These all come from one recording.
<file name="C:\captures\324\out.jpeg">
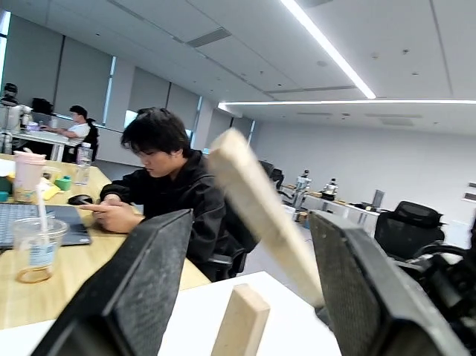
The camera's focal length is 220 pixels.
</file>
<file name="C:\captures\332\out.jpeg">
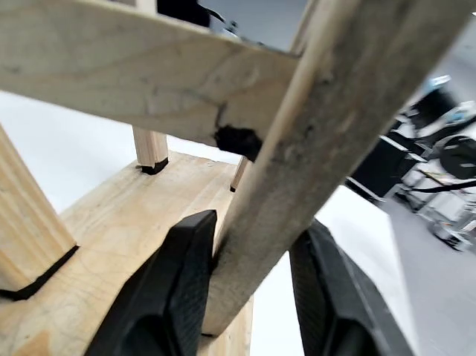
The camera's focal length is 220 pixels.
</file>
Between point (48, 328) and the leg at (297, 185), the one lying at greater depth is point (48, 328).
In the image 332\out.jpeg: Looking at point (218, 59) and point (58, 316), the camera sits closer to point (218, 59).
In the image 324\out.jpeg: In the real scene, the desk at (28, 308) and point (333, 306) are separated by 58 centimetres, point to point.
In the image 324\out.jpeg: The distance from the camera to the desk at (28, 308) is 41 centimetres.
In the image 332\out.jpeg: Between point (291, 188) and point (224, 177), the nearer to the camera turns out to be point (291, 188).
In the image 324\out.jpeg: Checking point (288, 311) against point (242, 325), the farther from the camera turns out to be point (288, 311).
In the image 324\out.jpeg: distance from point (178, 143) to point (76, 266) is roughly 53 centimetres
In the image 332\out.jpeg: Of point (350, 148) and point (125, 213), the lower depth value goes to point (350, 148).
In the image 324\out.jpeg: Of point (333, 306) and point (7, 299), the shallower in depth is point (333, 306).
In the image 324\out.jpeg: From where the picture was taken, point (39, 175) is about 85 centimetres away.
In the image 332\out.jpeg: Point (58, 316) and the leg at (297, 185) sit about 15 centimetres from each other.
